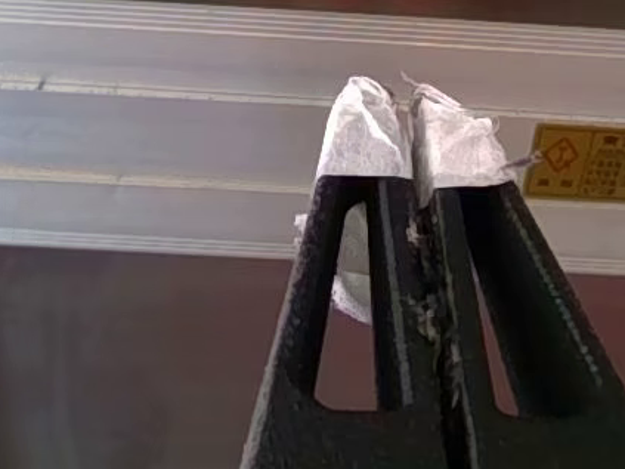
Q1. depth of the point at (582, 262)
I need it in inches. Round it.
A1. About 14 inches.

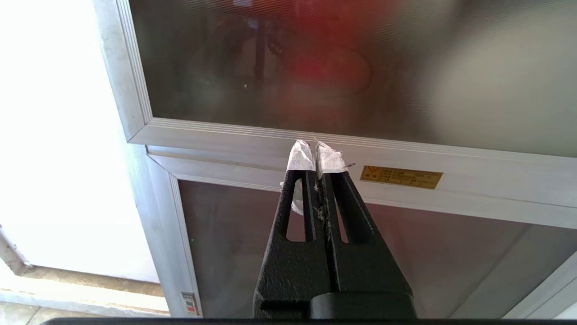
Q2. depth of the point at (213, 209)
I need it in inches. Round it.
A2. About 15 inches.

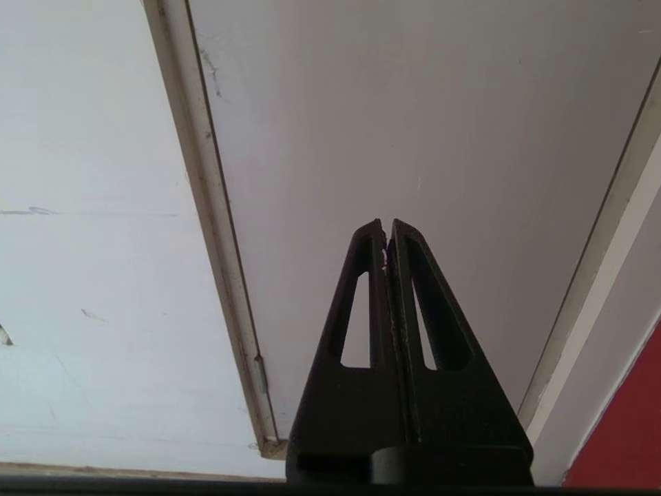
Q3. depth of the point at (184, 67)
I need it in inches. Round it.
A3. About 20 inches.

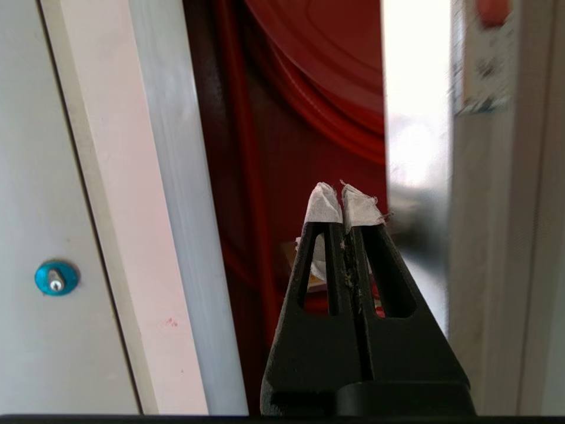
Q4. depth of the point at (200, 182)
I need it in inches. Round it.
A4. About 12 inches.

